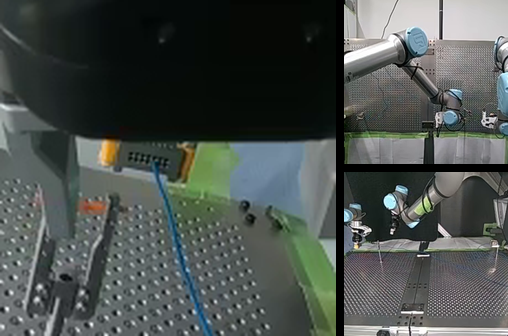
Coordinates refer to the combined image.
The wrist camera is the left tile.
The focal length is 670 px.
point (x=89, y=244)–the clip located at (x=65, y=284) distance: 27.5 cm
point (x=89, y=244) range from camera: 56.6 cm
point (x=147, y=217) minus the clip located at (x=65, y=284) depth: 34.6 cm
point (x=60, y=310) depth estimate: 29.9 cm
